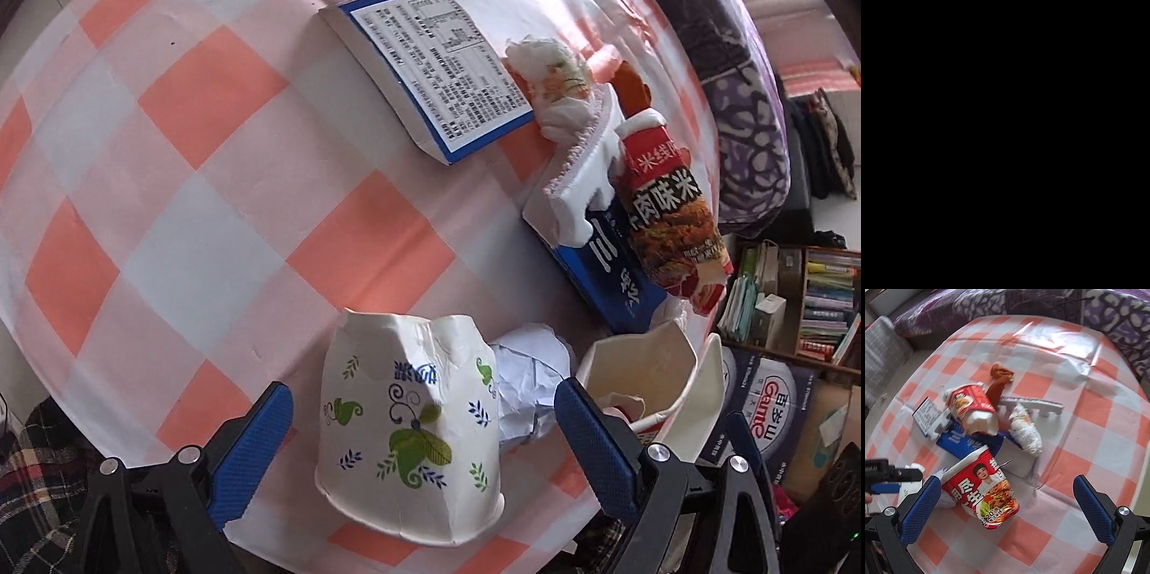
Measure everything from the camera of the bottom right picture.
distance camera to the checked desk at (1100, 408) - 22.2 cm
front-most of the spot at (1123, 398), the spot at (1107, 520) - The spot at (1107, 520)
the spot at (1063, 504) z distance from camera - 18.5 cm
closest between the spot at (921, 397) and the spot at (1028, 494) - The spot at (1028, 494)
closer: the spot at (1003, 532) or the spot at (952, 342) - The spot at (1003, 532)
